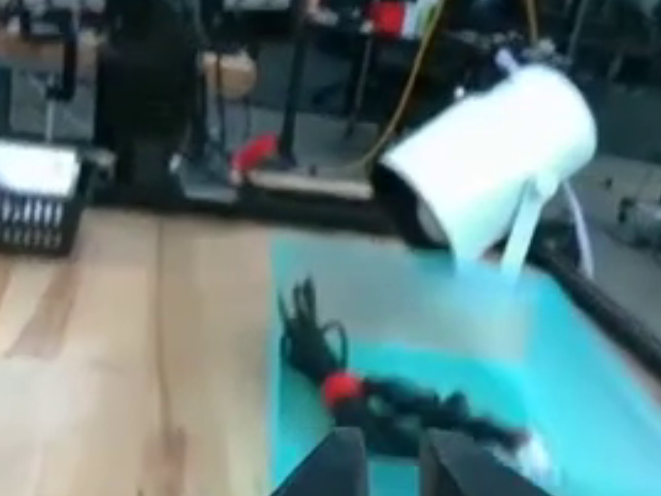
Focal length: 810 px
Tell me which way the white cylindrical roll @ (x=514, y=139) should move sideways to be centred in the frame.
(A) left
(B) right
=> (A)
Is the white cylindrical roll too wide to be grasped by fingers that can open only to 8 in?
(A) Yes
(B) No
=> (B)
